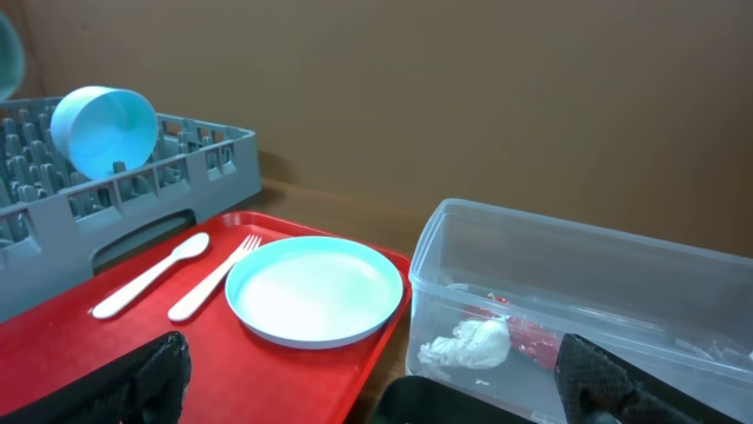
How much does the wrist need to advance for the fingertips to be even with the plate at [314, 286]? Answer: Around 27.5 cm
How much does the wrist need to advance for the fingertips to be even with the red serving tray at [265, 383]? Answer: Around 14.5 cm
sideways move needed to align with the plate at [314, 286]? Answer: 6.6 cm left
up/down in my cam frame to face the red serving tray at [265, 383] Answer: Down
